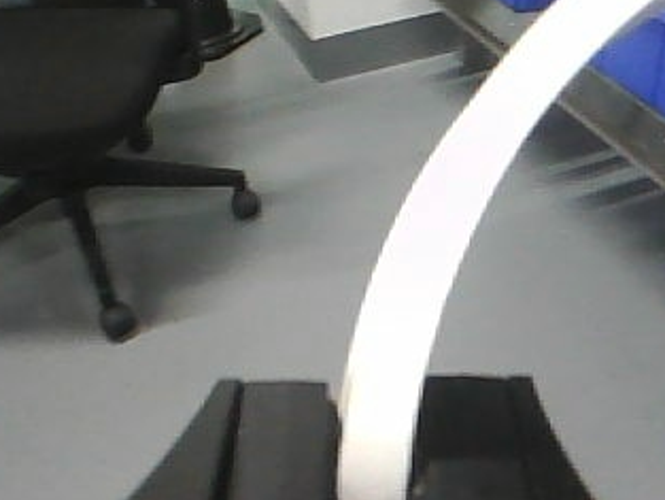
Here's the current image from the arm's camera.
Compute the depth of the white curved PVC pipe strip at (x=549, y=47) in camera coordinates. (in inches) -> Close to 4.2 in.
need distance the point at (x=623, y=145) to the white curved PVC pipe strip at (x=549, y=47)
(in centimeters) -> 154.0 cm
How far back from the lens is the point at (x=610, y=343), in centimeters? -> Approximately 165.4 cm.
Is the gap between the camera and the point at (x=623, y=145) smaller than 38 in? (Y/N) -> N.
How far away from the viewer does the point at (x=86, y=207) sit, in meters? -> Depth: 1.862 m.
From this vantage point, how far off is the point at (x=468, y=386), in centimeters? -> Depth: 10.6 cm.
